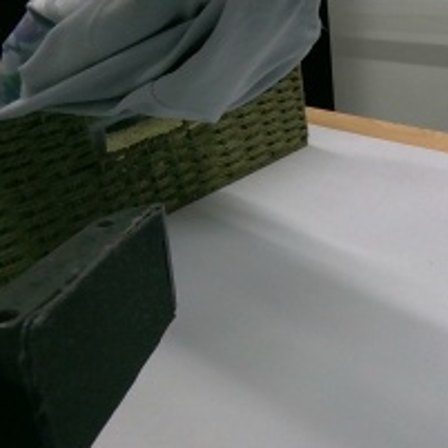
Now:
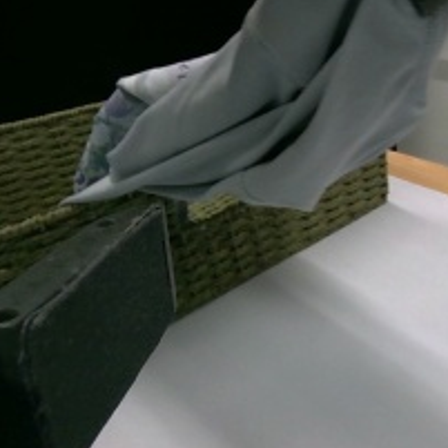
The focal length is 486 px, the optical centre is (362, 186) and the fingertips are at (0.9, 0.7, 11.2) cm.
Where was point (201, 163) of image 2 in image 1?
[112, 76]
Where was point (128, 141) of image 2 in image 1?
[39, 54]
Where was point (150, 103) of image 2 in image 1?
[61, 20]
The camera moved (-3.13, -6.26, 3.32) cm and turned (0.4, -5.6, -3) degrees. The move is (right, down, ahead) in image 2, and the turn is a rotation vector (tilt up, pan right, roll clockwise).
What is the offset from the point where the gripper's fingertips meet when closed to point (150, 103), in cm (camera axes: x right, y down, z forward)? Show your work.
Same point in image 1: (61, 20)
Lens distortion: small
Corrected for the turn = (61, 20) rotated by (-0.4, 5.6, 3) degrees = (132, 19)
Parallax in y = 19 - 103 = -84 px
Pixels from centre = 19 - 186 = -167 px
Depth = (focal length * move down - pixels from centre * move ahead) / parallax = (486 * (-6.26) - (-167) * 3.32) / (-84) = (-3042.36 - (-554.44)) / (-84) = -2487.92 / (-84) = 29.6 cm
Right of the camera = (x - centre x) * depth / focal length = (150 - 362) * 29.6 / 486 = -12.9 cm
Down from the camera = (y - centre y) * depth / focal length = (103 - 186) * 29.6 / 486 = -5.1 cm
Offset = (right, down, depth) - fingertips = (-12.9, -5.1, 29.6) - (0.9, 0.7, 11.2) = (-13.8, -5.8, 18.4) cm
Between the fingers? no
